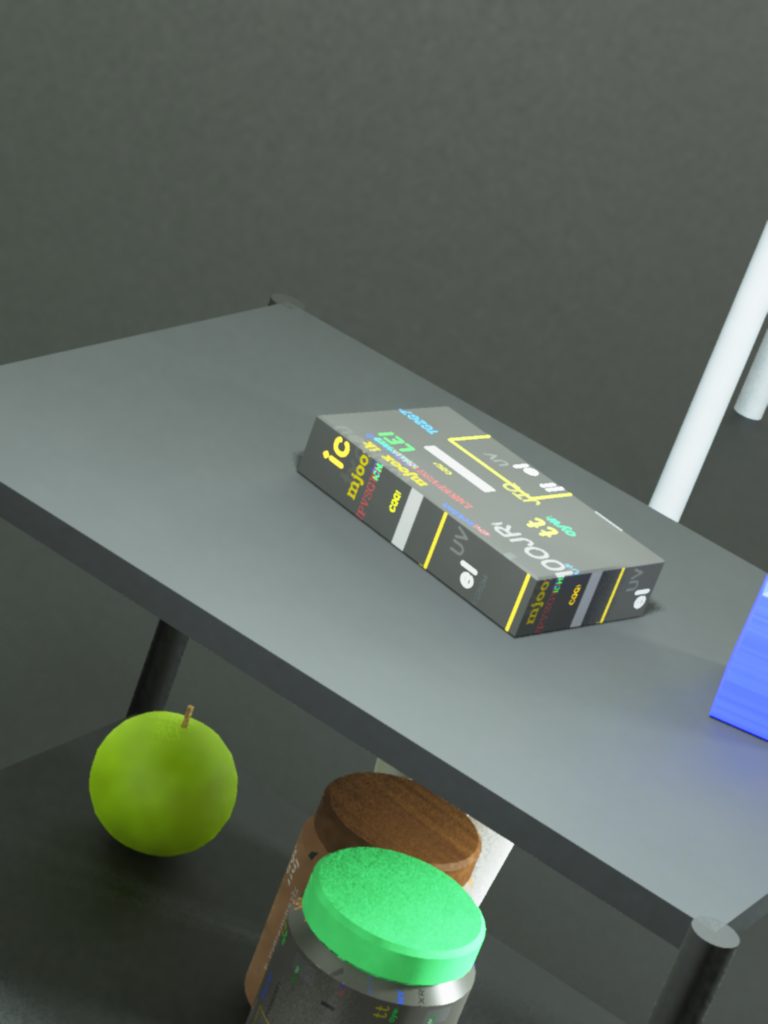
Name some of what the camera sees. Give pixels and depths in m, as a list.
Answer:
- box [480, 519]: 0.995 m

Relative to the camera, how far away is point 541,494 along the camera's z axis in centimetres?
103.6

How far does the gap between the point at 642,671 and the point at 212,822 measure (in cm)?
24.7

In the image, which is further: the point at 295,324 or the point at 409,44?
the point at 409,44

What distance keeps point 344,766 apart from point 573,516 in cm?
76.9

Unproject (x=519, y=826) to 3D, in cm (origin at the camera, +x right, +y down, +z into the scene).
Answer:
(4.2, 9.8, 86.7)

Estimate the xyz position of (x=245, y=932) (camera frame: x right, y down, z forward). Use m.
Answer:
(-0.057, 0.174, 1.147)

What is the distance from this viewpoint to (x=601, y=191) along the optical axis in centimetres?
317.5

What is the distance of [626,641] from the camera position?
1.005m

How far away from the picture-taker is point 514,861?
173.7 cm

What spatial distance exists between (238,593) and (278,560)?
0.037 metres

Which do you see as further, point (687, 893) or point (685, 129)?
point (685, 129)

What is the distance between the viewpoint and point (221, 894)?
116.7 cm

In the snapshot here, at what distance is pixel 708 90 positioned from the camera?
3.809 meters

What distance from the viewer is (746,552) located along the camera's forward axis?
2.333m

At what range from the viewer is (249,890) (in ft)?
3.861

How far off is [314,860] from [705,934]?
257mm
